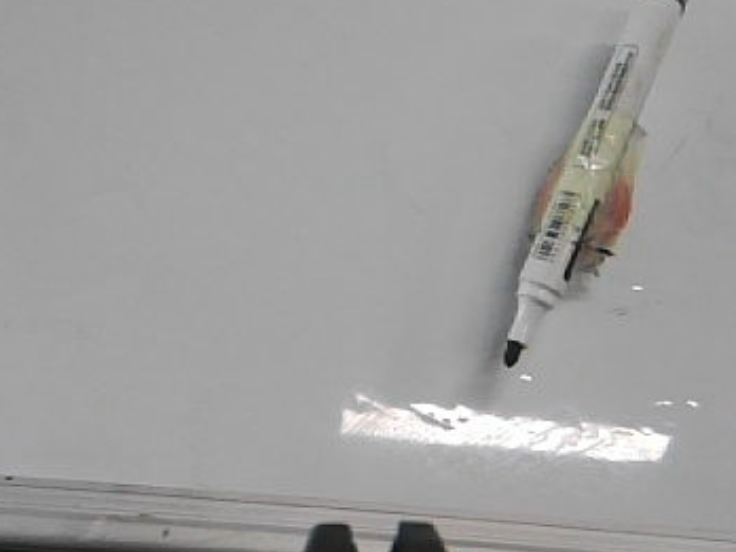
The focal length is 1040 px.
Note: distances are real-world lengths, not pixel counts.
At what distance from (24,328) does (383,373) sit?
10.9 centimetres

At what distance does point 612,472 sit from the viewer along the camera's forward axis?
12.82 inches

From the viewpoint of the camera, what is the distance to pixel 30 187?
324 mm

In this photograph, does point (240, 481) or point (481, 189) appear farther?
point (481, 189)

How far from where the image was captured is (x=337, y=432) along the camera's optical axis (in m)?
0.319

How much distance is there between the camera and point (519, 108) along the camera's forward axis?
34.7cm

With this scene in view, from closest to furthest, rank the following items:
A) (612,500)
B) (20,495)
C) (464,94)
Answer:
(20,495)
(612,500)
(464,94)

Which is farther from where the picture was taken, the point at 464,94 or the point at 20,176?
the point at 464,94

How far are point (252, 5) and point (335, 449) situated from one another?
0.147 m

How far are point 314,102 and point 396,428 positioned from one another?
0.108 metres

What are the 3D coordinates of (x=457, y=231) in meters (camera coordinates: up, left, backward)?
(0.014, -0.029, -0.336)

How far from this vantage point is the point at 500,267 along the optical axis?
335 mm

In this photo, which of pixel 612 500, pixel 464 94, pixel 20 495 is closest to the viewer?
pixel 20 495

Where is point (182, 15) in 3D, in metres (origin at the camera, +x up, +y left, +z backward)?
(0.084, 0.060, -0.341)

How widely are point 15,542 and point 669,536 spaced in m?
0.196

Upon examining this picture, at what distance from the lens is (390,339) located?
0.326m

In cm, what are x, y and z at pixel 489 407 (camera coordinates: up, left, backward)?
(-4.1, -3.8, -32.6)

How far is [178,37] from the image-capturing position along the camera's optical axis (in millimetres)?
340

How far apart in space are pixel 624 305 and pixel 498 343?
44 mm

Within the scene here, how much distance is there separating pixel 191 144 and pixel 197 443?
0.094 metres

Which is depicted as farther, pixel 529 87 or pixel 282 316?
pixel 529 87

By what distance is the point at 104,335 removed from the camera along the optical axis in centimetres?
31.7

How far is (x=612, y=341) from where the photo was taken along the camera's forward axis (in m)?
0.334
